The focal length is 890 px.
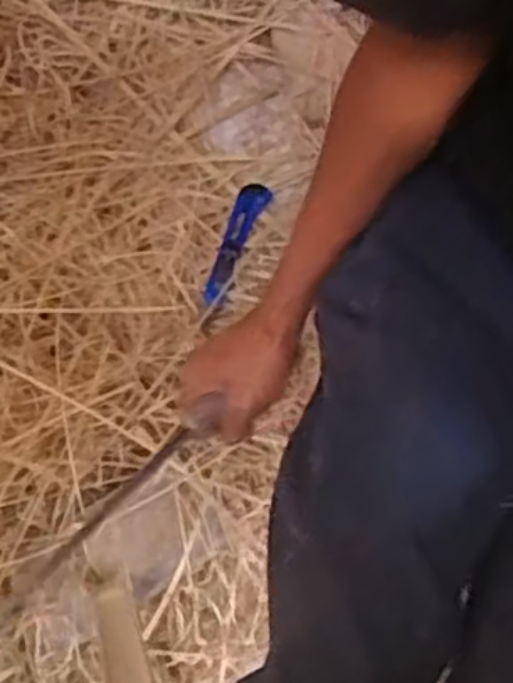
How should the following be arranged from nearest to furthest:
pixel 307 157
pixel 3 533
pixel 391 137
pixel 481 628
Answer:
pixel 481 628 < pixel 391 137 < pixel 3 533 < pixel 307 157

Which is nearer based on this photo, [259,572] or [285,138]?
[259,572]

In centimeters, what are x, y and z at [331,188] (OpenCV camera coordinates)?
(5.1, -10.4, 60.2)

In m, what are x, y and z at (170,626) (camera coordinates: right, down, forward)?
(-0.080, 0.259, 0.852)

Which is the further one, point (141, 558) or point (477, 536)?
point (141, 558)

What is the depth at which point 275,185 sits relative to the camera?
3.140ft

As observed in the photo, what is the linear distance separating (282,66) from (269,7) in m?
0.073

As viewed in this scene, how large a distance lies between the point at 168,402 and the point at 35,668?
271mm

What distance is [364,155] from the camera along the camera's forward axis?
0.582 metres

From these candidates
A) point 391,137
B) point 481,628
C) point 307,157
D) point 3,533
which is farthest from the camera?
point 307,157

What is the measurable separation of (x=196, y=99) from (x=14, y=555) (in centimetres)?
50.8

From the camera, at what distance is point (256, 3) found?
98.6 cm

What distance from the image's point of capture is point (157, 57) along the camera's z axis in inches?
39.04

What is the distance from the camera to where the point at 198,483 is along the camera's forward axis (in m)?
0.853

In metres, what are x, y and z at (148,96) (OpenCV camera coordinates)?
(-0.121, -0.272, 0.970)

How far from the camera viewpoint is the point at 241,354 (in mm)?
702

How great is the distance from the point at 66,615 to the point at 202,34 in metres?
0.631

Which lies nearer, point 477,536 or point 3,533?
point 477,536

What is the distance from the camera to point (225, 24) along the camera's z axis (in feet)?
3.231

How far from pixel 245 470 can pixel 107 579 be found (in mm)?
161

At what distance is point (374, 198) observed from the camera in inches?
23.94

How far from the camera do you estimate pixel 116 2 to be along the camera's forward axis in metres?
0.989

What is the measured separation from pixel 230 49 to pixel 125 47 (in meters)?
0.119
